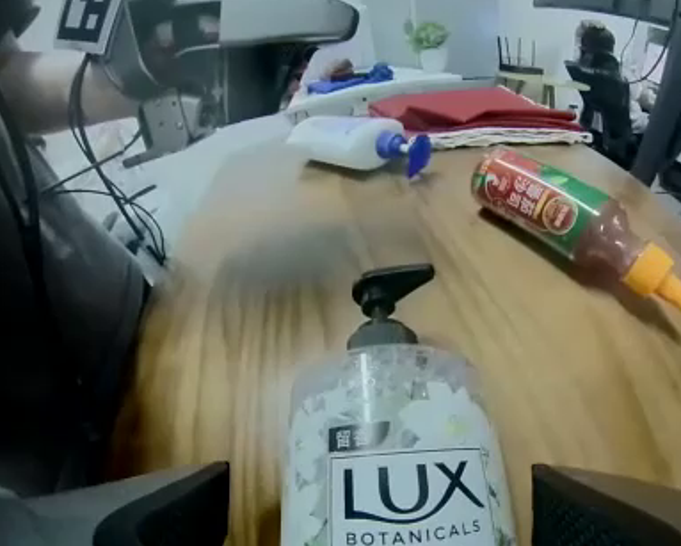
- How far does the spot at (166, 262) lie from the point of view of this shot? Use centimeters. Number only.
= 30.9
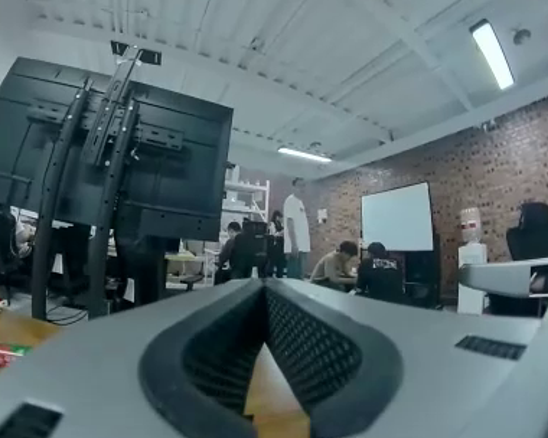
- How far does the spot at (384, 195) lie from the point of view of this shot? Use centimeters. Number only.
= 330.1
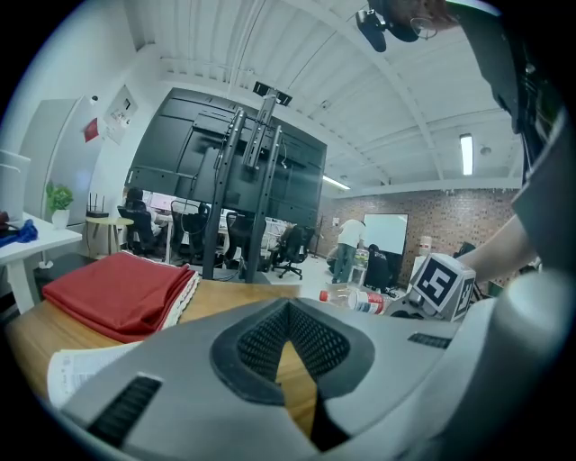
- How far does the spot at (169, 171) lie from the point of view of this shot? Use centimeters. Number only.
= 55.0
